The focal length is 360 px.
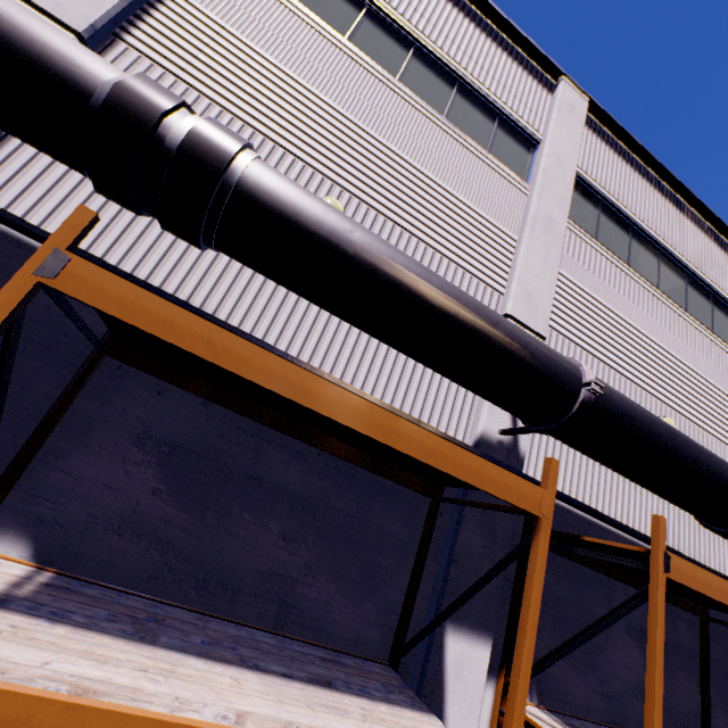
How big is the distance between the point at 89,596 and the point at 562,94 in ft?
41.5

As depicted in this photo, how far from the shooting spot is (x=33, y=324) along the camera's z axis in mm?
3795

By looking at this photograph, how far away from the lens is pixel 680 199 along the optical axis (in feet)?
35.2

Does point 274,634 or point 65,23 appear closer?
point 274,634

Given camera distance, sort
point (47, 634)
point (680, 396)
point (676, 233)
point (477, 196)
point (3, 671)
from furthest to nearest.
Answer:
point (676, 233) → point (680, 396) → point (477, 196) → point (47, 634) → point (3, 671)

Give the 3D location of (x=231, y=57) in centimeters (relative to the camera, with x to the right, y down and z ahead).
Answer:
(-202, -468, 556)

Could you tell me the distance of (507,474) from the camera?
134 inches

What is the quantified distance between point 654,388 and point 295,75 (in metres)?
9.37

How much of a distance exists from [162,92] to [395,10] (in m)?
6.80

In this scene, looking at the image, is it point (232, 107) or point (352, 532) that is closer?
point (352, 532)

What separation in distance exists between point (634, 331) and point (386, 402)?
657cm

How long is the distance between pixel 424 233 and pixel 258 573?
559cm

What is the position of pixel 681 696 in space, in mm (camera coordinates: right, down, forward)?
(5404, 5656, 6188)

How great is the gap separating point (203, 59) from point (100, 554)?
6593mm

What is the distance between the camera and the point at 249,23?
585 centimetres

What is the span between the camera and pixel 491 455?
5.51m

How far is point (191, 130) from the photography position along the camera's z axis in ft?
10.5

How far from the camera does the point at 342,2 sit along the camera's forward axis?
277 inches

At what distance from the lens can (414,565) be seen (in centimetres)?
475

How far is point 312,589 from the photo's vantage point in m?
4.27

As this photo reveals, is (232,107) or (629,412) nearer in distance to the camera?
(629,412)

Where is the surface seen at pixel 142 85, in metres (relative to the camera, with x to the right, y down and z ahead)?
(-1.93, -2.42, 3.17)

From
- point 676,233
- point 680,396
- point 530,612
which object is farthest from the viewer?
point 676,233
